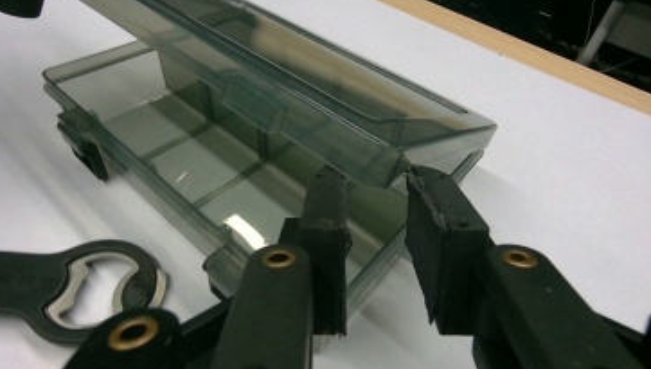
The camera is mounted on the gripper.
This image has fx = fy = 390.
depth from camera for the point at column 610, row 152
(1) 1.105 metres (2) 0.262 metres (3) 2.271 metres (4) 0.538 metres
(2)
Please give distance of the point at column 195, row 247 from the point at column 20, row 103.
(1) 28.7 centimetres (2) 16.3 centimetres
(2)
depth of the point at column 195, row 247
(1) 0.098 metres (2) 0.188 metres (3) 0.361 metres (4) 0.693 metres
(2)
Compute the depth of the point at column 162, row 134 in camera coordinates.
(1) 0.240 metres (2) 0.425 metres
(1)
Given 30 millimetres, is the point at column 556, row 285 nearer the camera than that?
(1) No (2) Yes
(1)
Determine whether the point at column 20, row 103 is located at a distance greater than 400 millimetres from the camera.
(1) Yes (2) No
(2)
